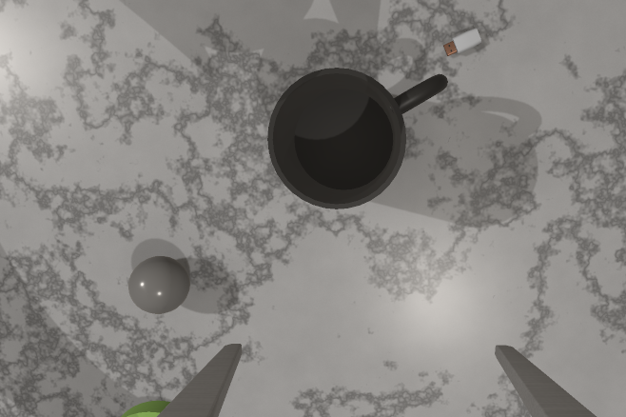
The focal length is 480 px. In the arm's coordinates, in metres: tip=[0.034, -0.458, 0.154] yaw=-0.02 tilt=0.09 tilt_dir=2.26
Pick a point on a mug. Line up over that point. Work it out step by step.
Mug: pixel (342, 135)
Going straight down, the gripper lands at: (367, 225)
Offset right in the image ≈ -0.020 m
Offset up in the image ≈ 0.067 m
Image right, in the arm's axes = (cos(yaw), sin(yaw)) = (cos(-0.02), sin(-0.02)) = (1.000, -0.020)
Image up, in the arm's axes = (-sin(yaw), cos(yaw)) = (0.020, 1.000)
Move = offset right × image right + offset up × image up = -0.020 × (1.000, -0.020) + 0.067 × (0.020, 1.000) = (-0.019, 0.067) m
New position = tip + move = (0.034, -0.458) + (-0.019, 0.067) = (0.015, -0.391) m
Length of the move = √((-0.019)² + 0.067²) = 0.070 m
Already lined up (within 0.02 m)? 0.070 ≥ 0.02, so no
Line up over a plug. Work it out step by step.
Plug: pixel (462, 42)
Going straight down, the gripper lands at: (367, 225)
Offset right in the image ≈ 0.062 m
Offset up in the image ≈ 0.131 m
Image right, in the arm's axes = (cos(yaw), sin(yaw)) = (cos(-0.02), sin(-0.02)) = (1.000, -0.020)
Image up, in the arm's axes = (-sin(yaw), cos(yaw)) = (0.020, 1.000)
Move = offset right × image right + offset up × image up = 0.062 × (1.000, -0.020) + 0.131 × (0.020, 1.000) = (0.065, 0.130) m
New position = tip + move = (0.034, -0.458) + (0.065, 0.130) = (0.099, -0.328) m
Length of the move = √(0.065² + 0.130²) = 0.145 m
Already lined up (within 0.02 m)? 0.145 ≥ 0.02, so no
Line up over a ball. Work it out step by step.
Ball: pixel (159, 285)
Going straight down, the gripper lands at: (367, 225)
Offset right in the image ≈ -0.146 m
Offset up in the image ≈ -0.038 m
Image right, in the arm's axes = (cos(yaw), sin(yaw)) = (cos(-0.02), sin(-0.02)) = (1.000, -0.020)
Image up, in the arm's axes = (-sin(yaw), cos(yaw)) = (0.020, 1.000)
Move = offset right × image right + offset up × image up = -0.146 × (1.000, -0.020) + (-0.038) × (0.020, 1.000) = (-0.147, -0.035) m
New position = tip + move = (0.034, -0.458) + (-0.147, -0.035) = (-0.113, -0.493) m
Length of the move = √((-0.147)² + (-0.035)²) = 0.151 m
Already lined up (within 0.02 m)? 0.151 ≥ 0.02, so no
